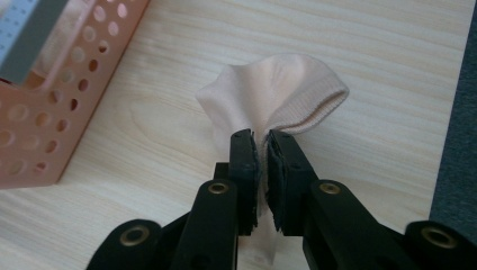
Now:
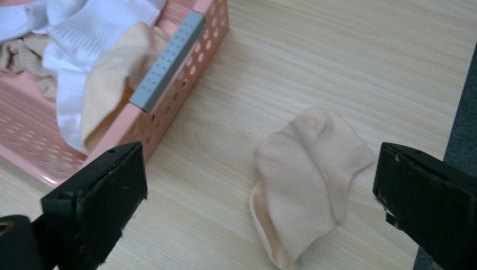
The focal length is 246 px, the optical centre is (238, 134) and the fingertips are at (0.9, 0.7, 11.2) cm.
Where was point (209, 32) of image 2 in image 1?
out of view
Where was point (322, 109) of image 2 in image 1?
[283, 54]
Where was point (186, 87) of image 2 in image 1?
[108, 52]
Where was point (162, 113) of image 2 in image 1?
[73, 88]
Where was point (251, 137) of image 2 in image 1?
[199, 108]
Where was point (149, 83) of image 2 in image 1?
[2, 37]
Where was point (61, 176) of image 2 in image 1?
out of view
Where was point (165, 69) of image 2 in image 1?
[26, 13]
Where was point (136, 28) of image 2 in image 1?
out of view
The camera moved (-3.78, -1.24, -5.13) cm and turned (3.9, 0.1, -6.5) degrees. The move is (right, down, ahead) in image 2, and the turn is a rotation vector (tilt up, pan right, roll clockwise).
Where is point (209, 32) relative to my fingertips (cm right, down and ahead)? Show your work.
Match in image 1: out of view, so can't triangulate
Depth: about 21.8 cm
Right of the camera: about -2.5 cm
Down from the camera: about -9.2 cm
Offset = (right, down, depth) - fingertips = (-2.5, -9.2, 21.8) - (0.9, 0.7, 11.2) = (-3.4, -9.9, 10.6) cm
Would the fingertips close on that exact spot? no
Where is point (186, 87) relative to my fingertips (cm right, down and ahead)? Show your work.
Match in image 1: (108, 52)
Lens distortion: small
Without the rotation = (108, 52) rotated by (-3.9, -0.1, 6.5) degrees = (119, 56)
Parallax in x = 119 - 186 = -67 px
Pixels from centre = 119 - 238 = -119 px
Depth = (focal length * move right - pixels from centre * move ahead) / parallax = (246 * (-3.78) - (-119) * (-5.13)) / (-67) = (-929.88 - 610.47) / (-67) = -1540.35 / (-67) = 23.0 cm
Right of the camera = (x - centre x) * depth / focal length = (186 - 238) * 23.0 / 246 = -4.9 cm
Down from the camera = (y - centre y) * depth / focal length = (87 - 134) * 23.0 / 246 = -4.4 cm
Offset = (right, down, depth) - fingertips = (-4.9, -4.4, 23.0) - (0.9, 0.7, 11.2) = (-5.8, -5.1, 11.8) cm
Would the fingertips close on that exact spot? no
